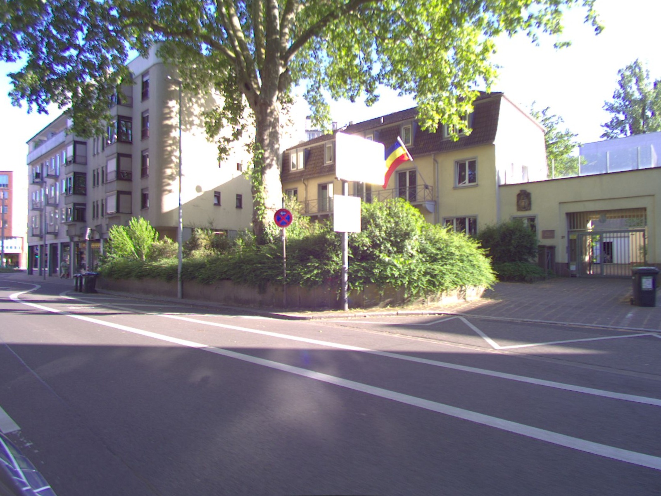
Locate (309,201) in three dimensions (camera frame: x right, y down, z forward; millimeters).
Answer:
(-1639, -3510, 32320)

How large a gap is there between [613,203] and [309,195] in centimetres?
2002

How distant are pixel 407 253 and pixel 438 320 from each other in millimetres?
2342

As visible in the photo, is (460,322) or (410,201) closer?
(460,322)

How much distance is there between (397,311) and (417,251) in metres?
2.00

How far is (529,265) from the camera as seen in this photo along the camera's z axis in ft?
63.1

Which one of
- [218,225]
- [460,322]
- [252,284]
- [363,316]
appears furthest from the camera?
[218,225]

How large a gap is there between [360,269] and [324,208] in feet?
64.3

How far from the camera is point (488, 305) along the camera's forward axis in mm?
12987

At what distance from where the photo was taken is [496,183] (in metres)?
22.8

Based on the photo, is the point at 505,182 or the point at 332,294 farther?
the point at 505,182

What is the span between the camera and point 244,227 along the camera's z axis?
31.7 meters

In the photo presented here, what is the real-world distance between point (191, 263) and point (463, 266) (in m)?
12.4

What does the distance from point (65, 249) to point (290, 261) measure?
35.5m

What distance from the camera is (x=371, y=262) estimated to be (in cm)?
1495

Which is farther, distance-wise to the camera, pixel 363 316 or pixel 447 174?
pixel 447 174

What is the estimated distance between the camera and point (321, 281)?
12.5m

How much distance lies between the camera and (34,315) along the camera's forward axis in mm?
14645

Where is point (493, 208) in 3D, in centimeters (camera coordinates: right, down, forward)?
(904, -212, 2267)

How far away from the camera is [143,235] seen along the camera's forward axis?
23.4 meters

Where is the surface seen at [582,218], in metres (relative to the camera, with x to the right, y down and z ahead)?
(12.74, -1.46, 20.65)

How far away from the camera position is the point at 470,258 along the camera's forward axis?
13767mm

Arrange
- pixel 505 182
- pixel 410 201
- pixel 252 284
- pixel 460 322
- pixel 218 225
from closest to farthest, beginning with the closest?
pixel 460 322 → pixel 252 284 → pixel 505 182 → pixel 410 201 → pixel 218 225
